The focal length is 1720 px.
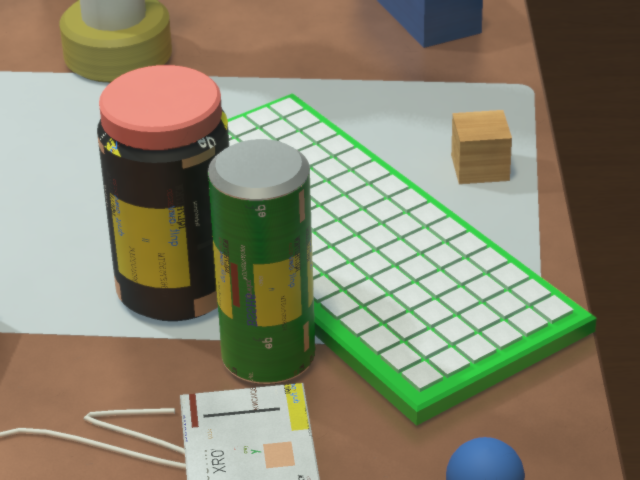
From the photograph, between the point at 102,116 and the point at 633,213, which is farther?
the point at 633,213

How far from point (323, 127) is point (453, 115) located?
0.087 meters

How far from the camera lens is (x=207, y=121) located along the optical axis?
93.4 cm

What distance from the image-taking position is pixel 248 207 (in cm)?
88.2

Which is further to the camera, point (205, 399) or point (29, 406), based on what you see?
point (29, 406)

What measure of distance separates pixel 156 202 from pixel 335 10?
1.286ft

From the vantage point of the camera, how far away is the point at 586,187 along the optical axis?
2654 millimetres

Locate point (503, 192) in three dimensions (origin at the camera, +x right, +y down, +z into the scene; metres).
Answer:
(0.117, -0.030, 1.101)

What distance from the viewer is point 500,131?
1097mm

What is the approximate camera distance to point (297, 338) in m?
0.943

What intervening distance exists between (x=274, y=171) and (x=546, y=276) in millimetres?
221

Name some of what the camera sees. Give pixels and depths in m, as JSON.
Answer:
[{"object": "cube", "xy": [481, 147], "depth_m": 1.093}]

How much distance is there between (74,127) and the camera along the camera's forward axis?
117.2cm

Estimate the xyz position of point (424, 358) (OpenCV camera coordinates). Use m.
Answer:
(0.058, 0.065, 0.953)

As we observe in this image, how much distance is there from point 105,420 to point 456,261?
0.754 feet

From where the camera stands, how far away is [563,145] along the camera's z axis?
274.7cm

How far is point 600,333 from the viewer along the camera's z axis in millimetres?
2377

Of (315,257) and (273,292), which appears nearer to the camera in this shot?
(273,292)
